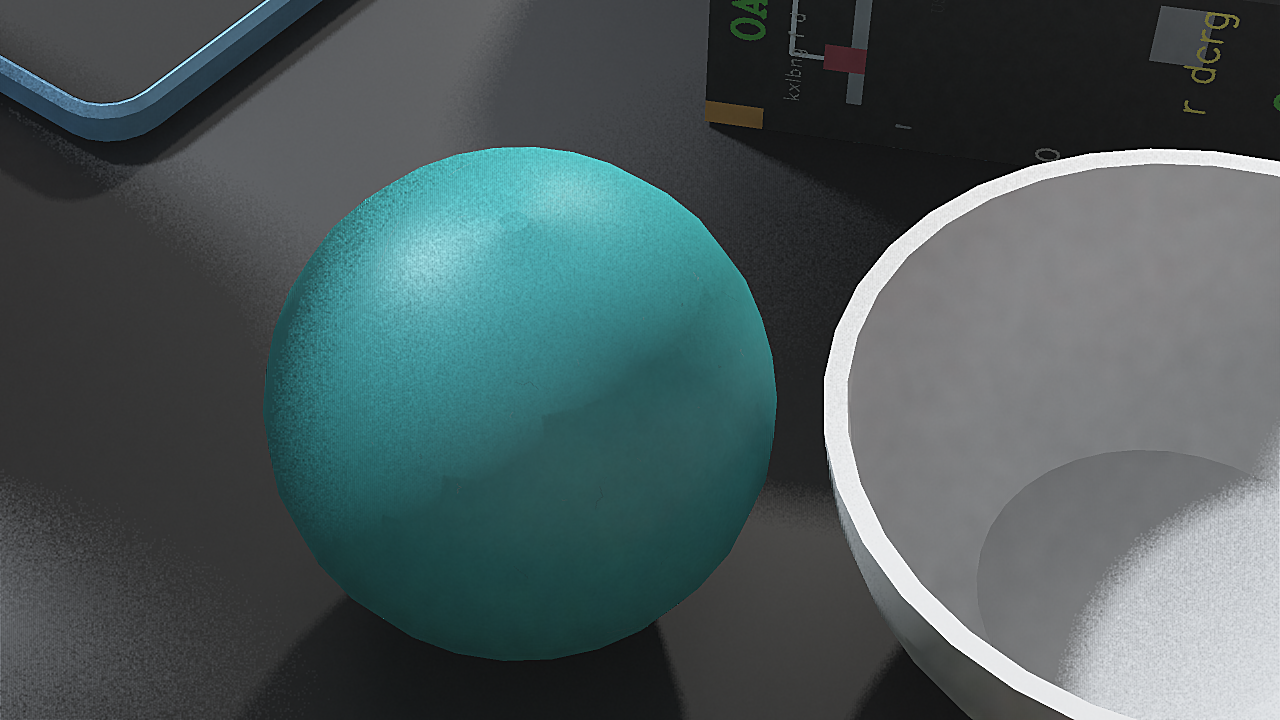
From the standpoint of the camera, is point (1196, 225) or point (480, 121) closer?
point (1196, 225)

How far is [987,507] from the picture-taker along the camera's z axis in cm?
33.1

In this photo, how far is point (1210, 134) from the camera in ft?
1.22

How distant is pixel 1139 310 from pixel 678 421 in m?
0.09

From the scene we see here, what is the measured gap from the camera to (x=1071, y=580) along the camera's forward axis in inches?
12.79

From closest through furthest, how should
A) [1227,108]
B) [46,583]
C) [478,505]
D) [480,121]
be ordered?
[478,505] < [46,583] < [1227,108] < [480,121]

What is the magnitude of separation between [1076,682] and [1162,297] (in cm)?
6.0

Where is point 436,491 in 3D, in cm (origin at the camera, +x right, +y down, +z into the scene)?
(-2.4, 1.5, 27.6)

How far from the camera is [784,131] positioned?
1.280 ft

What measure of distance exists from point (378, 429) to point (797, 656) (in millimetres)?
76

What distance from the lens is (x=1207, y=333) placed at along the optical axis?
338 millimetres

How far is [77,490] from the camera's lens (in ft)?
1.11

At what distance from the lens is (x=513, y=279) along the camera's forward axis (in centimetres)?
27.7

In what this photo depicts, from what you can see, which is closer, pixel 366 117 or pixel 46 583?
pixel 46 583

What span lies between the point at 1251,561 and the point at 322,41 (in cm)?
18.1

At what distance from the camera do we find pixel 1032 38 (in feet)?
1.20

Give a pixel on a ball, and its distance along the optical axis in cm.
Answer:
(519, 403), 27.3 cm

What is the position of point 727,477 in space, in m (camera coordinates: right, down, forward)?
(0.011, 0.014, 0.288)
